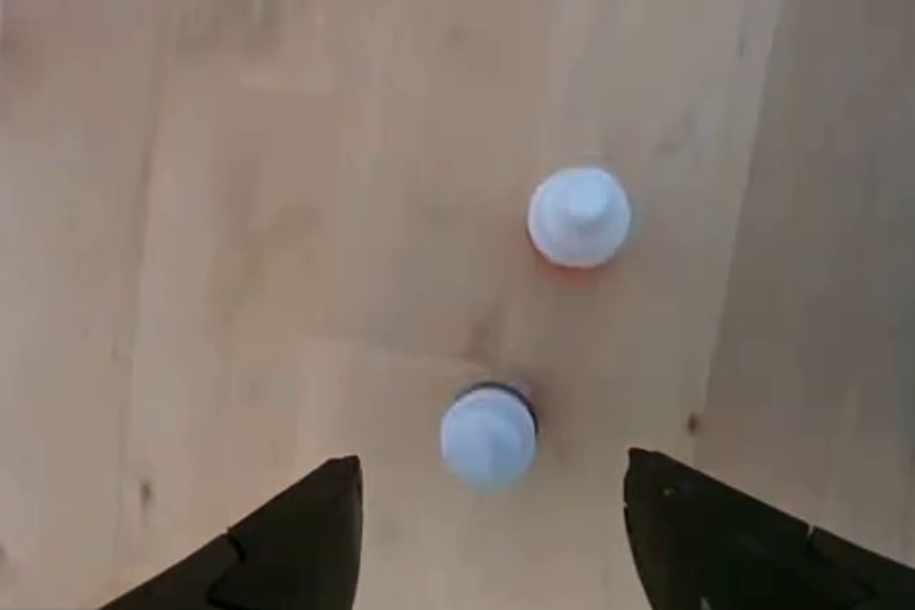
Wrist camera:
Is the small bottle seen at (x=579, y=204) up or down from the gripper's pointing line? You'd move up.
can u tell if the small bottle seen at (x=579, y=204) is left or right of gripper The answer is right.
